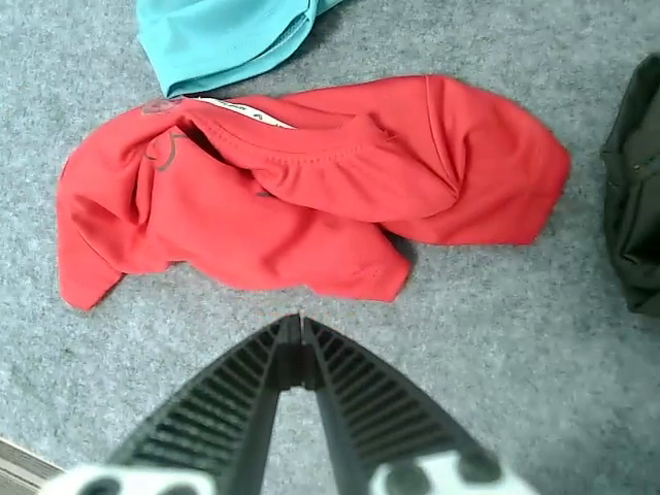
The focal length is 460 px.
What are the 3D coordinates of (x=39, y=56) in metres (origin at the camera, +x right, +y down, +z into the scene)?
(-0.194, -0.130, 0.314)

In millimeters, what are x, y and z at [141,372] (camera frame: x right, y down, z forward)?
(-119, 79, 300)

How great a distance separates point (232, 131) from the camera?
0.235 metres

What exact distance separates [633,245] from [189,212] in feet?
0.731

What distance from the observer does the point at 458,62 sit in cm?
25.6

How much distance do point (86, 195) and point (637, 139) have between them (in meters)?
0.293

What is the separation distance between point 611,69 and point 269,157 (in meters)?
0.182

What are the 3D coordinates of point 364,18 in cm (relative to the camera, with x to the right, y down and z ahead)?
(2.1, -13.2, 26.6)

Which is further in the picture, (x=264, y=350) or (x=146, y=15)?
(x=146, y=15)

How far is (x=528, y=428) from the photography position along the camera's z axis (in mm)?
250

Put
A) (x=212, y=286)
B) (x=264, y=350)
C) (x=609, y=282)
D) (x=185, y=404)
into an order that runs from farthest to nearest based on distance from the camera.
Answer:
(x=212, y=286) > (x=609, y=282) > (x=264, y=350) > (x=185, y=404)

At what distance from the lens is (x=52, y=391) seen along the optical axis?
314 millimetres

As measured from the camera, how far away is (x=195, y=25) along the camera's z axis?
266mm

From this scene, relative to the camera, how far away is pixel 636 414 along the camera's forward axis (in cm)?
24.5

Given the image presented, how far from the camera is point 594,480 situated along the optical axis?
0.820ft

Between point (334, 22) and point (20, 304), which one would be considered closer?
point (334, 22)

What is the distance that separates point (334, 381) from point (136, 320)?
0.234 metres

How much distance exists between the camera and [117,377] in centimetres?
30.4

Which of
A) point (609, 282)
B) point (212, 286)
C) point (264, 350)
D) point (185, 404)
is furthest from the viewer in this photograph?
point (212, 286)

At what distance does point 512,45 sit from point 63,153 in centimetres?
28.5

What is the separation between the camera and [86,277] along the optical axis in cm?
30.0

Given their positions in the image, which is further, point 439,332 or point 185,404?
point 439,332

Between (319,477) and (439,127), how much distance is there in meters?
0.213
